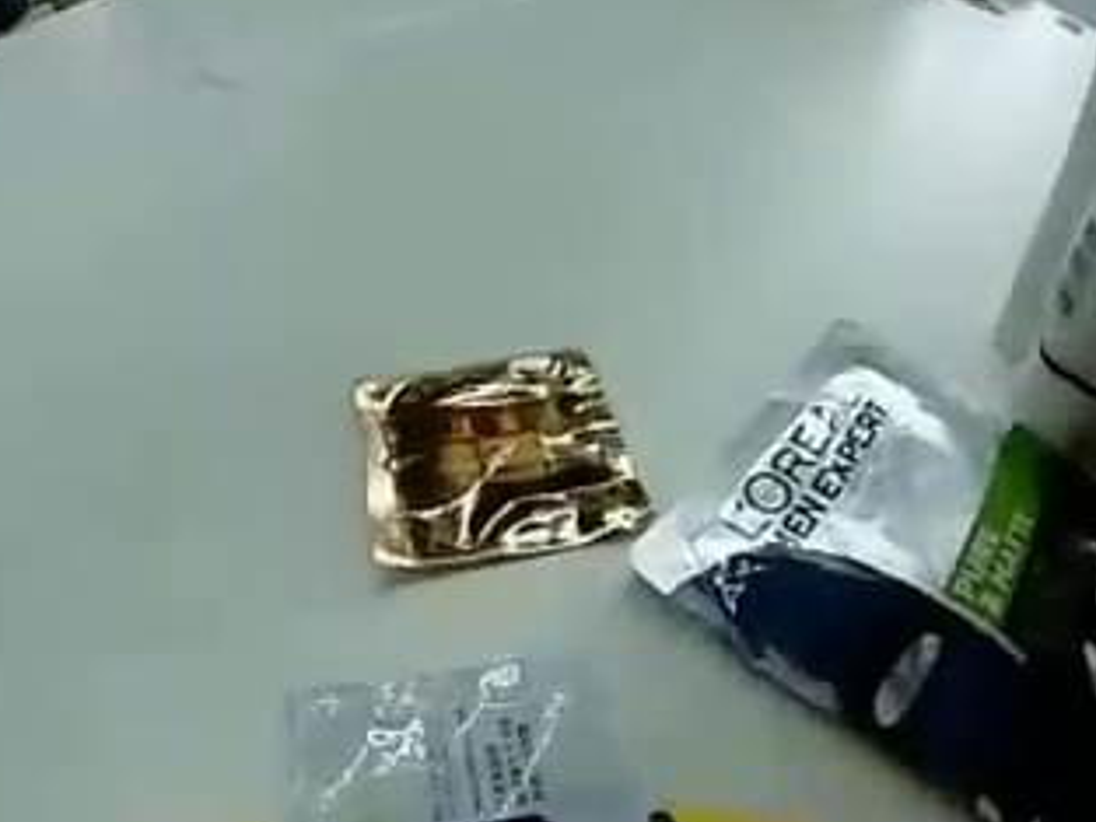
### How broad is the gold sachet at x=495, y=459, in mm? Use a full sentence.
The true width of the gold sachet at x=495, y=459 is 62 millimetres.

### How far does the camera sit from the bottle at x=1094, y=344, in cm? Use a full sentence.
The camera sees the bottle at x=1094, y=344 at a depth of 13.7 centimetres.

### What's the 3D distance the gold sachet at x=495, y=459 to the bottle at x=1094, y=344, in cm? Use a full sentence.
The Euclidean distance from the gold sachet at x=495, y=459 to the bottle at x=1094, y=344 measures 16.2 centimetres.

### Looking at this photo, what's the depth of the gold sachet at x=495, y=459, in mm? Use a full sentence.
Along the camera's viewing axis, the gold sachet at x=495, y=459 is 177 millimetres out.

